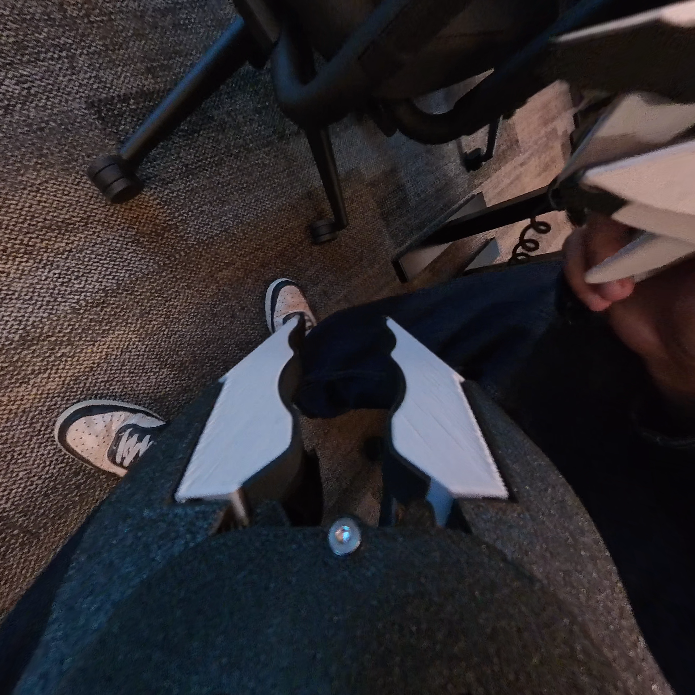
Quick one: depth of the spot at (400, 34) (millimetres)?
198 millimetres from the camera.
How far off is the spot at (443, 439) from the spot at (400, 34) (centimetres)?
Somewhere around 26.7 centimetres.
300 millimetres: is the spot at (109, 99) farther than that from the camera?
Yes
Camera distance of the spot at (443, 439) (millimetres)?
Depth: 74 millimetres.
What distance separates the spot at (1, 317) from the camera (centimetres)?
Maybe 41.2 centimetres.
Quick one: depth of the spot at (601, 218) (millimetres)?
The depth is 141 millimetres.
